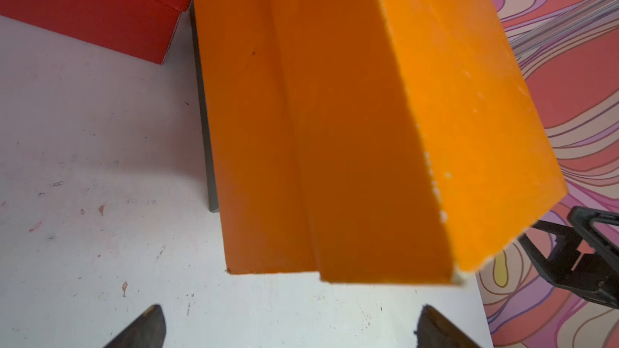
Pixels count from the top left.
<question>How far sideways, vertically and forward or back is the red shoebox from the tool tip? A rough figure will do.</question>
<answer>14 cm to the left, 11 cm up, 18 cm forward</answer>
